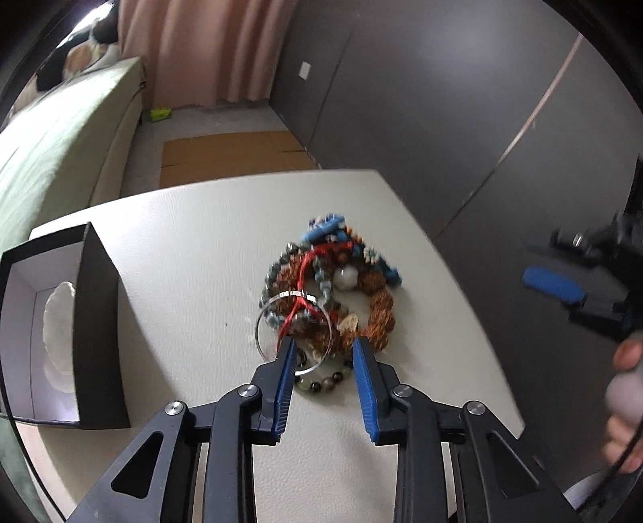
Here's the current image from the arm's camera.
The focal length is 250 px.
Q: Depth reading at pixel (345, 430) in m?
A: 0.139 m
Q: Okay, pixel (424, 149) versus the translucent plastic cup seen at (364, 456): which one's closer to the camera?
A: I don't see a translucent plastic cup.
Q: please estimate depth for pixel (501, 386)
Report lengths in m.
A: 0.184 m
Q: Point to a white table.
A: (193, 241)
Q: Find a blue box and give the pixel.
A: The camera can't see the blue box from here.
